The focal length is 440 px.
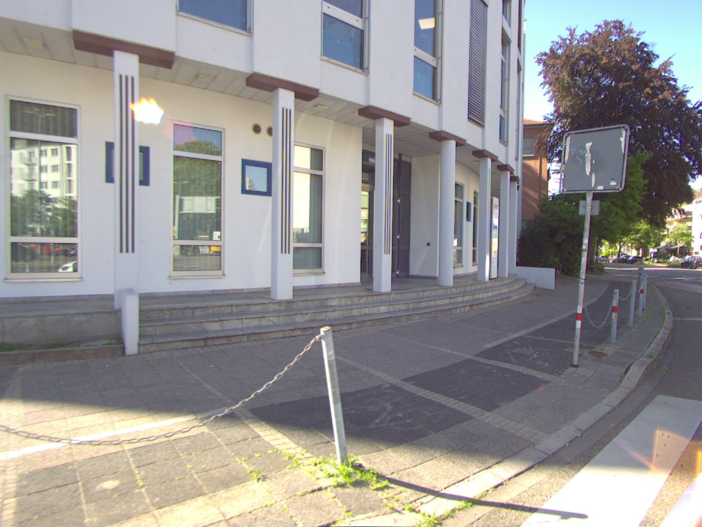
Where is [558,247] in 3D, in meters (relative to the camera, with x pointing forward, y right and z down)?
(24.60, 11.92, -0.90)

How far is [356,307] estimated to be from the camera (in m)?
8.00

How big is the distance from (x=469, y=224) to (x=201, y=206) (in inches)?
386

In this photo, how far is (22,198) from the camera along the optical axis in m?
6.94

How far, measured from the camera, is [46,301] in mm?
6877

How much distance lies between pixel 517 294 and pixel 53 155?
1113cm

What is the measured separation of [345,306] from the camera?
7.78m

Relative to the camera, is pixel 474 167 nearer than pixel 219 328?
No

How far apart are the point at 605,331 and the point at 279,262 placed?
603cm

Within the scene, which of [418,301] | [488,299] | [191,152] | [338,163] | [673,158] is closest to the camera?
[191,152]

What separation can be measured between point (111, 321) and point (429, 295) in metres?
6.14

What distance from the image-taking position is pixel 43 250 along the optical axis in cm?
709

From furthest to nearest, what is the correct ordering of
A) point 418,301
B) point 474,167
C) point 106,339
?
point 474,167
point 418,301
point 106,339

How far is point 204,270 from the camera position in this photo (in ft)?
26.7

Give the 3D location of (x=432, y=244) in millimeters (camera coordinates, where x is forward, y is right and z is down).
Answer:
(13111, 2486, -549)

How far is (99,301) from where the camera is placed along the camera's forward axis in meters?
6.99

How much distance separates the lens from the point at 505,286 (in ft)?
41.2

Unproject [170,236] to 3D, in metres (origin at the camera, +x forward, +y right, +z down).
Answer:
(7.94, -3.23, -0.48)

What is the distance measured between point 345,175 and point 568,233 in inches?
734

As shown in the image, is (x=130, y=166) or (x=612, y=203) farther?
(x=612, y=203)

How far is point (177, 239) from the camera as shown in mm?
8017

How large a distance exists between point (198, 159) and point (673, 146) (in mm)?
31461

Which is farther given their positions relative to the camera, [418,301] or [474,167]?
[474,167]
